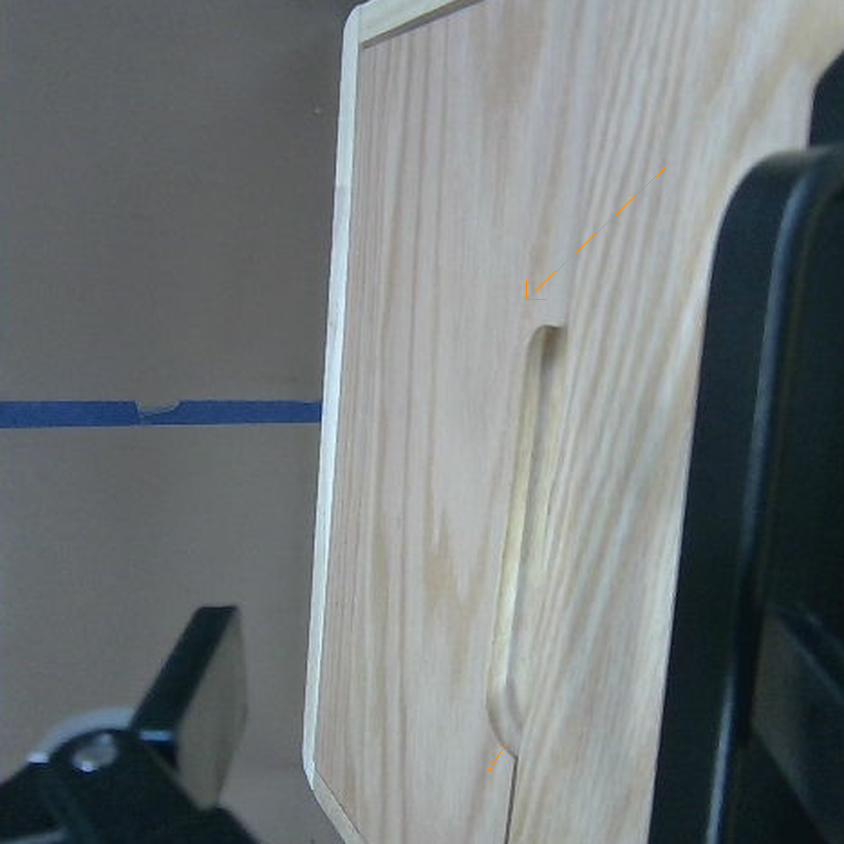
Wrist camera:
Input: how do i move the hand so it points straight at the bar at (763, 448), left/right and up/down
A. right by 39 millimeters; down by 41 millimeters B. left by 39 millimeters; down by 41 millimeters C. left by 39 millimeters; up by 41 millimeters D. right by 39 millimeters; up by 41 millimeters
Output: D. right by 39 millimeters; up by 41 millimeters
